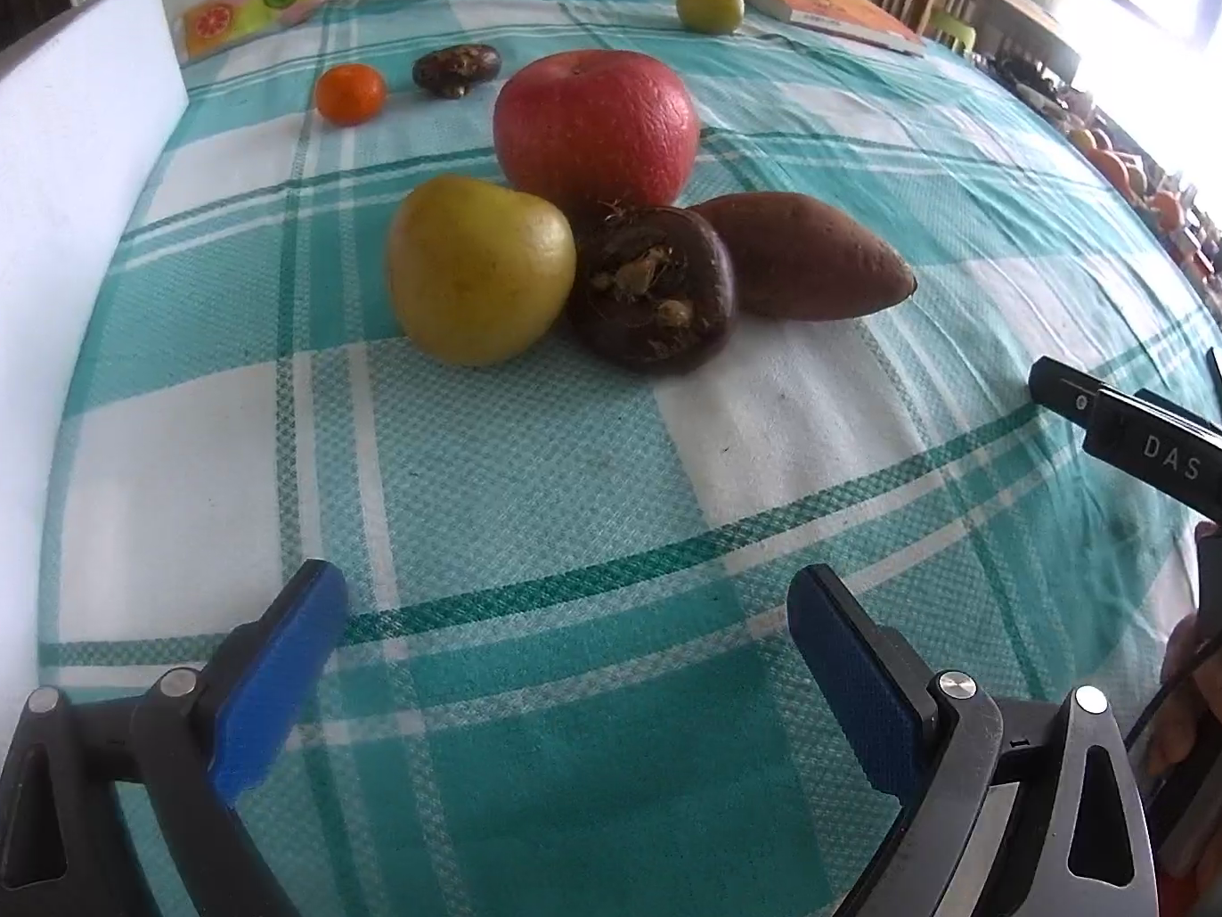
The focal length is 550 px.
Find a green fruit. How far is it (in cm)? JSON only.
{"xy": [710, 6], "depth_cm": 30.8}
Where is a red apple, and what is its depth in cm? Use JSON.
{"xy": [596, 126], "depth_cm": 13.6}
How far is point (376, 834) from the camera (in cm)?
8.2
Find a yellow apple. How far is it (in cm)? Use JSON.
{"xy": [480, 269], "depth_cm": 11.5}
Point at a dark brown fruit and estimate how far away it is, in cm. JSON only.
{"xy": [652, 298], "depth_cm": 13.2}
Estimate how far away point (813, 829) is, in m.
0.085
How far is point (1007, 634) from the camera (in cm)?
10.8
